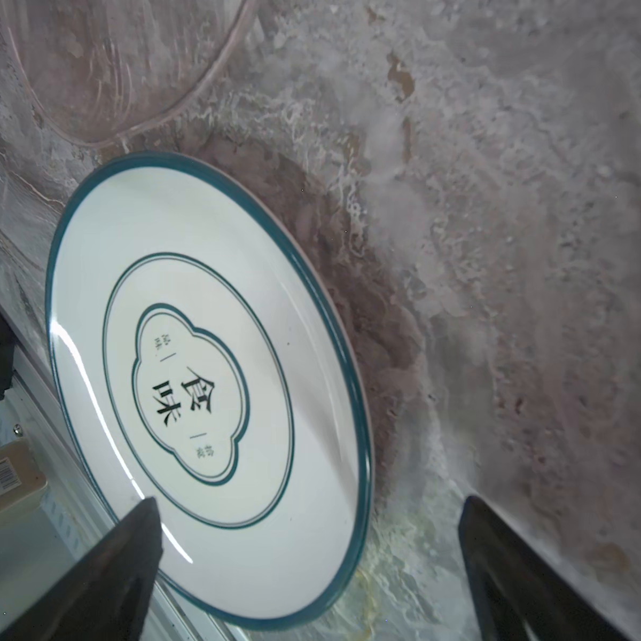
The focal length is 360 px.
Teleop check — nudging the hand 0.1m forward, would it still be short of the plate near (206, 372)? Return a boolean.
false

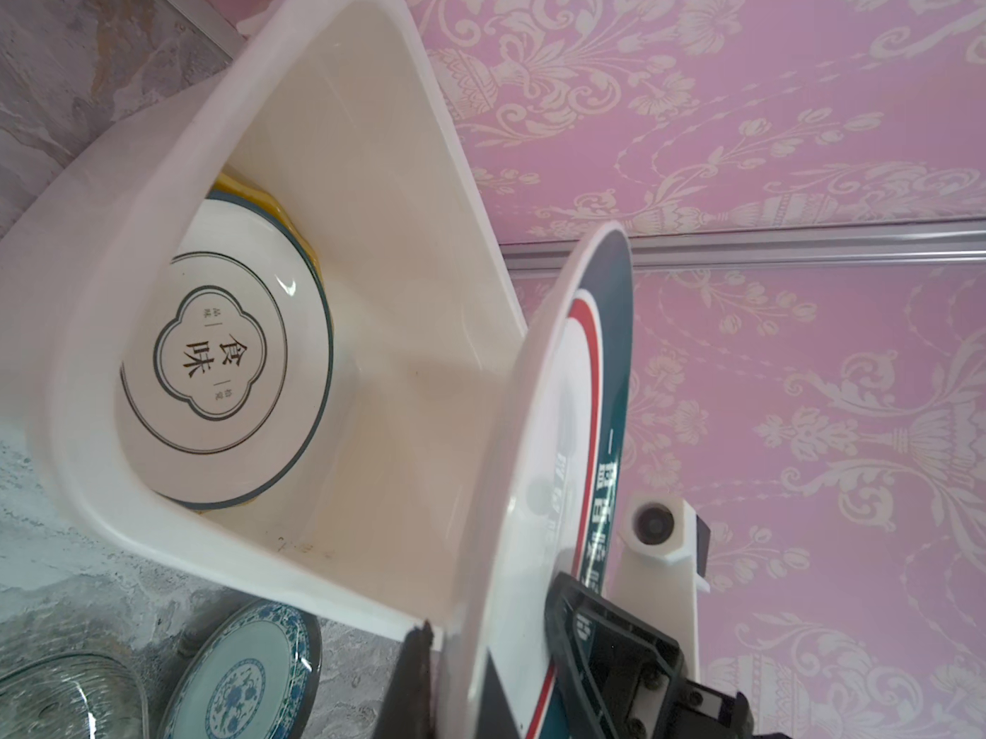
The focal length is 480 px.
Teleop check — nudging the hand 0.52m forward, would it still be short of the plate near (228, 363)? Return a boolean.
false

